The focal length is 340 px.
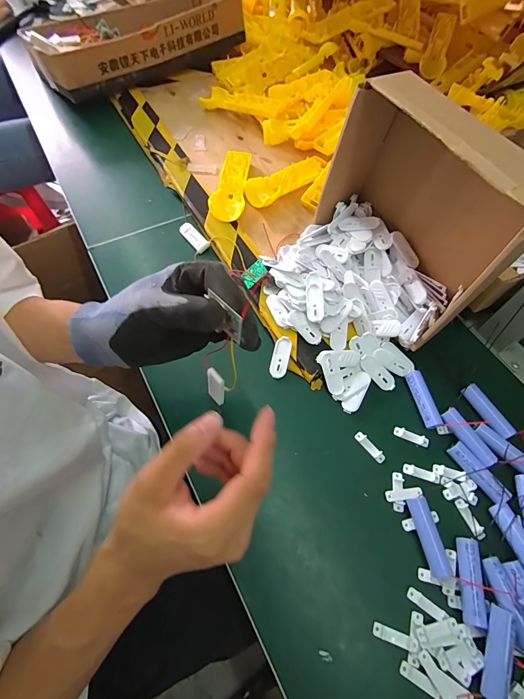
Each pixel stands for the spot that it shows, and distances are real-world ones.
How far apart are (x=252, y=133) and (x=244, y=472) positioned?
0.65 metres

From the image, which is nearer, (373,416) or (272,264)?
(373,416)

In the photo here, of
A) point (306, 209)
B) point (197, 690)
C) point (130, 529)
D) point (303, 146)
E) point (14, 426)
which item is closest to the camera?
point (130, 529)

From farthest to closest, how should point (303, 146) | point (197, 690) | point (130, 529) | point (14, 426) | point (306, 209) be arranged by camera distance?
point (197, 690) > point (303, 146) > point (306, 209) > point (14, 426) > point (130, 529)

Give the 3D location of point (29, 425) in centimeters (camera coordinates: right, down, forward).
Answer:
(-19.4, 6.4, 28.4)

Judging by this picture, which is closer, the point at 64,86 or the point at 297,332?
the point at 297,332

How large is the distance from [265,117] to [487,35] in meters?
0.52

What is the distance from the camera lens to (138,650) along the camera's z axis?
0.33 meters

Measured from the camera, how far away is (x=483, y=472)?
33.8 cm

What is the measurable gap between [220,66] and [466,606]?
0.97 m

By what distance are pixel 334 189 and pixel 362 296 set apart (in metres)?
0.13

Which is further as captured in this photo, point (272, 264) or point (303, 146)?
point (303, 146)

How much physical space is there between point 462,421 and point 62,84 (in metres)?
0.85

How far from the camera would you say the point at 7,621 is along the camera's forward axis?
0.898 feet

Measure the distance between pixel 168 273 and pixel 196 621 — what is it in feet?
1.16

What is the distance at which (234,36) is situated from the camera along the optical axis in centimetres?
73.2

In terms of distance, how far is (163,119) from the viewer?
654 mm

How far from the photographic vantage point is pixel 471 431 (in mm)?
359

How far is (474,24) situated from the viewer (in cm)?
69.8

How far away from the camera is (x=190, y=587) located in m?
0.36

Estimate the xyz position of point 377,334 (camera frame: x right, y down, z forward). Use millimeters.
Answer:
(137, -18, 405)

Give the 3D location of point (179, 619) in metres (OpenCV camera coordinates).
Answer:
(-0.086, 0.279, 0.352)

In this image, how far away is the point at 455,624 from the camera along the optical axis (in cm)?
28.4
